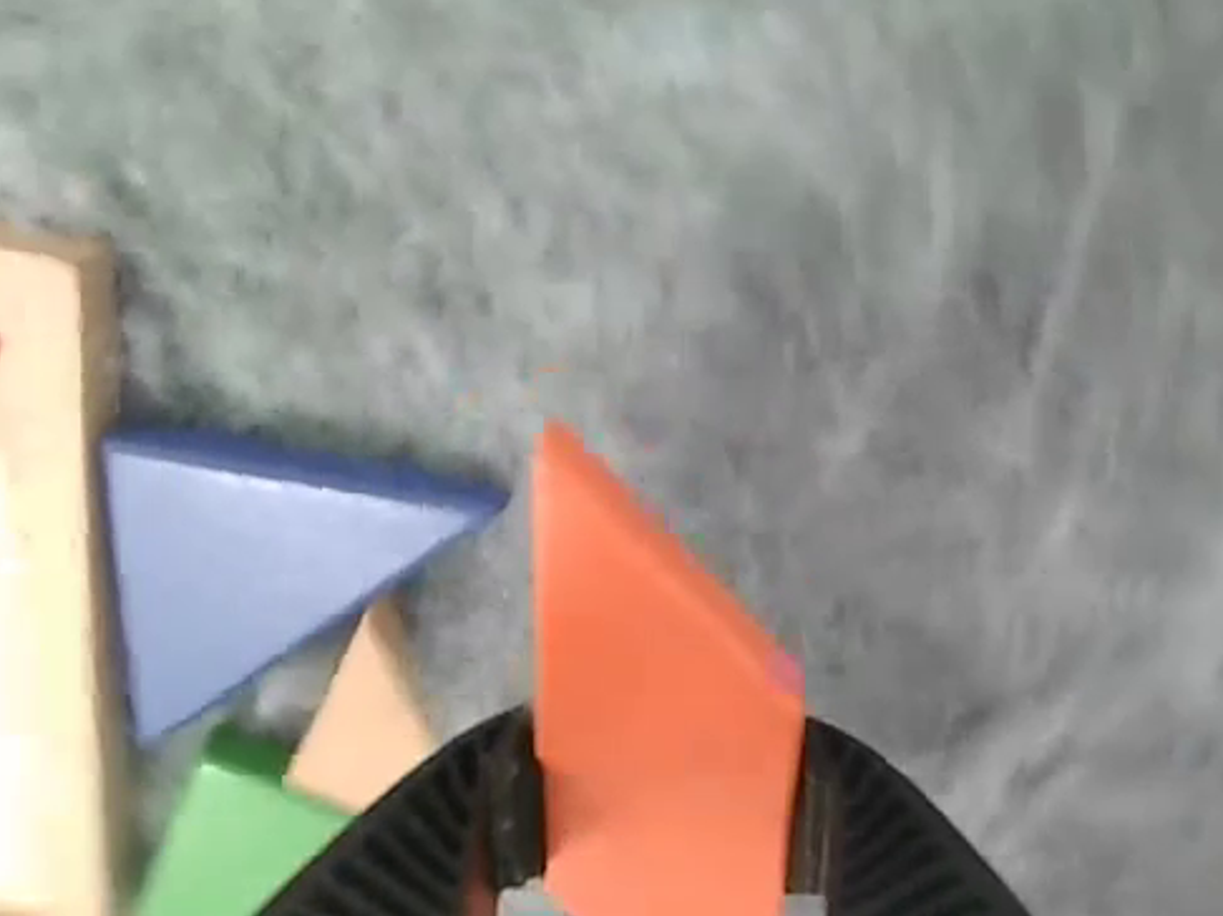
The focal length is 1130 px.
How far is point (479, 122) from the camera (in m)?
0.125
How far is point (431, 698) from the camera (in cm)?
16.0
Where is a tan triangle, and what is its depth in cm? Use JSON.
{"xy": [363, 718], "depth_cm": 15.5}
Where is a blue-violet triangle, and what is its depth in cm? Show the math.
Location: (232, 562)
Edges: (118, 587), (438, 549)
Size in pixels = √((438 - 118)² + (587 - 549)²) = 322 px
Physical size ≈ 4.2 cm
Depth = focal length · physical size / size in pixels = 1130 · 4.2 / 322 = 14.7 cm
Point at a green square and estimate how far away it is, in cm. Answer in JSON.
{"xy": [232, 851], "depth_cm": 16.5}
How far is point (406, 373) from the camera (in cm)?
13.9
